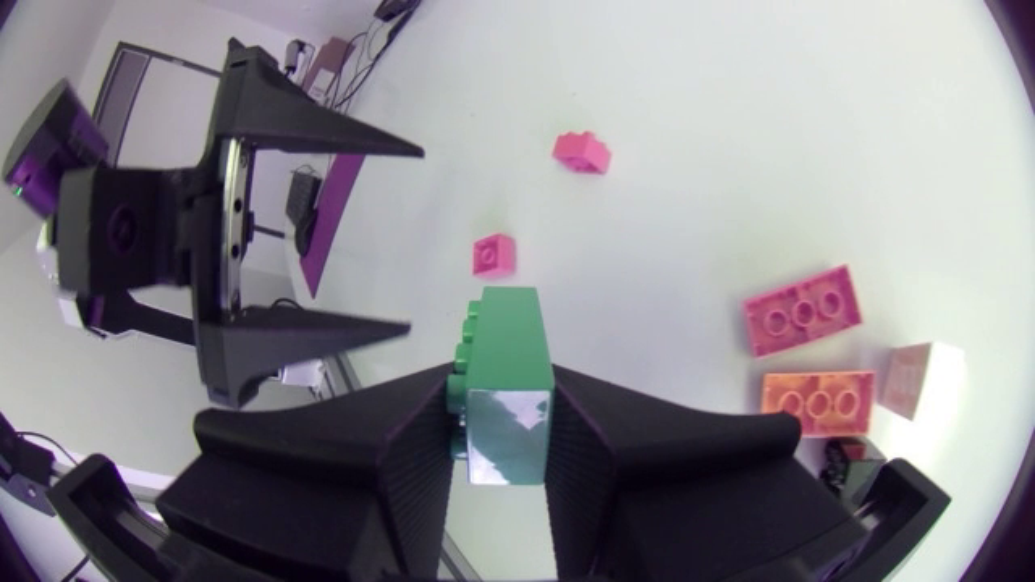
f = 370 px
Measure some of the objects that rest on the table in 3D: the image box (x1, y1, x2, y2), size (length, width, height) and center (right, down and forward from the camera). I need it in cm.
- pink toy brick: [553, 131, 611, 175], [3.0, 2.3, 3.2], [5.1, -10.0, 26.0] cm
- pink toy brick: [472, 234, 516, 278], [3.3, 3.1, 2.3], [-1.6, -2.6, 31.0] cm

